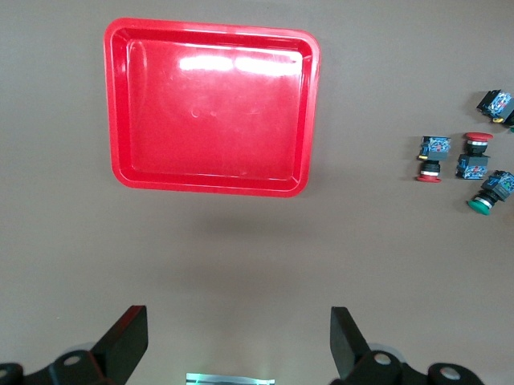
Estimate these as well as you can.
1. Planning a pinch grasp: is the red tray seen at (213, 111) narrower than the 0.1 m finger gap? True or false?
False
2. depth from camera for the red tray seen at (213, 111)
Measure in m.
0.525 m
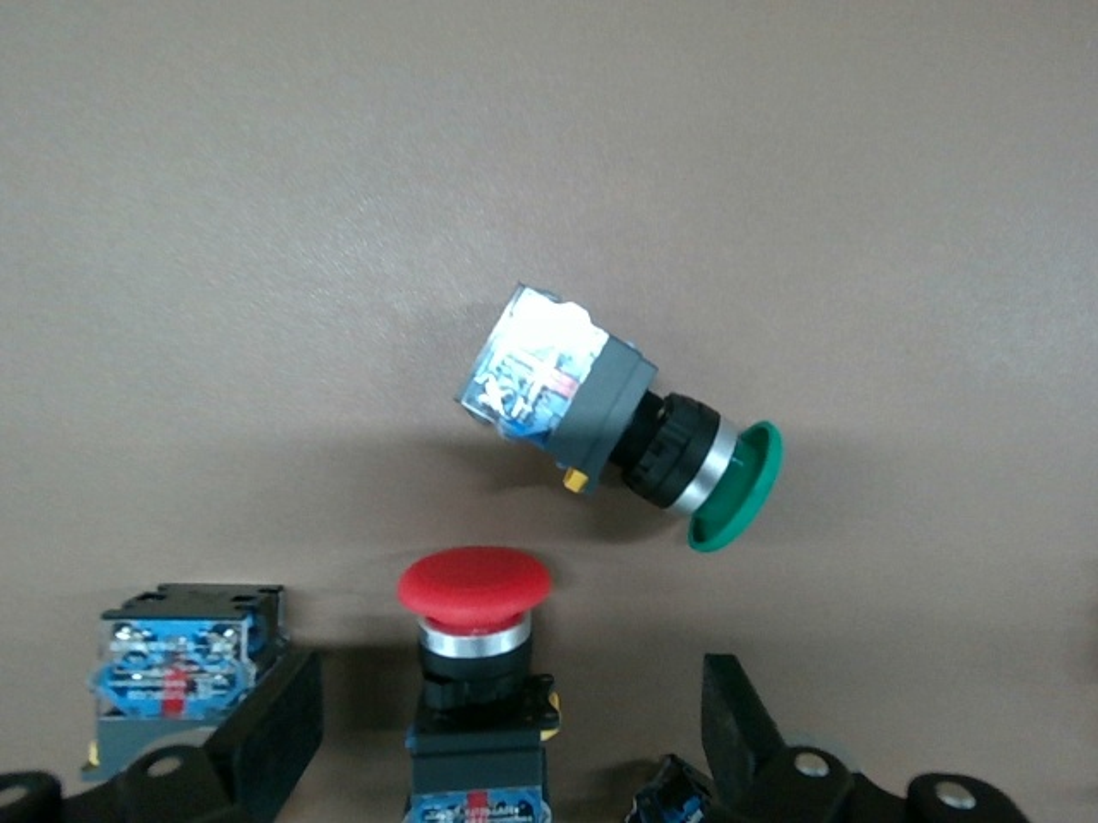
3. Planning a pinch grasp: is the upright red button seen at (476, 592) narrower than the 0.05 m finger gap? True or false?
True
4. depth from camera for the green button seen at (601, 412)
Measure in m.
0.165 m
